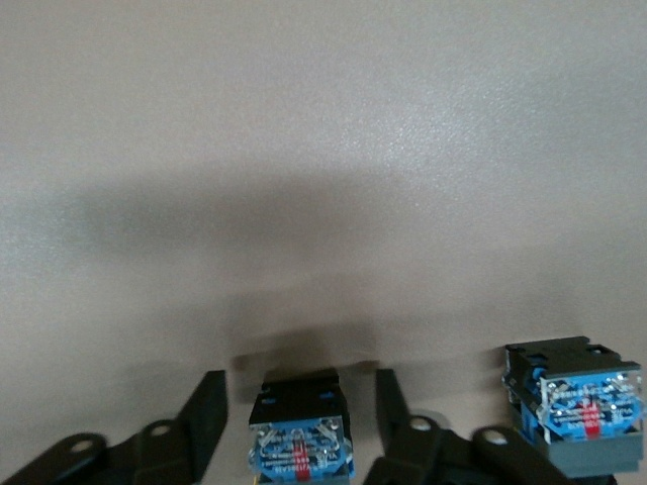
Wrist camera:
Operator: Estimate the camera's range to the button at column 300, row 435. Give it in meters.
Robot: 0.132 m
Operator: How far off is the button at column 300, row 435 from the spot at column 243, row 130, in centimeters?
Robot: 10.9 cm
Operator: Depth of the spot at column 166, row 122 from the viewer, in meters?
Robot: 0.143 m
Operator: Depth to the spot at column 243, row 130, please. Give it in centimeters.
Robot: 14.3 cm
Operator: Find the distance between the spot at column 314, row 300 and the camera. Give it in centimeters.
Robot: 15.4 cm
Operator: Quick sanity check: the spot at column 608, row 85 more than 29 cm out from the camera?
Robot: no
